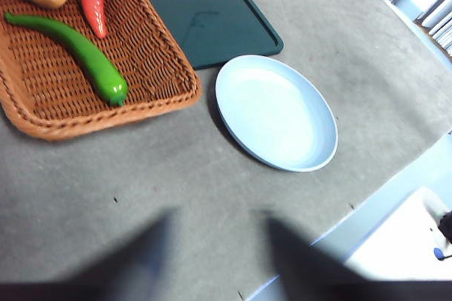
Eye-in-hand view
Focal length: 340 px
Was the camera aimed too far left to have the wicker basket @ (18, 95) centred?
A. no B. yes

A

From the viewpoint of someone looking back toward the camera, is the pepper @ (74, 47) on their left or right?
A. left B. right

B

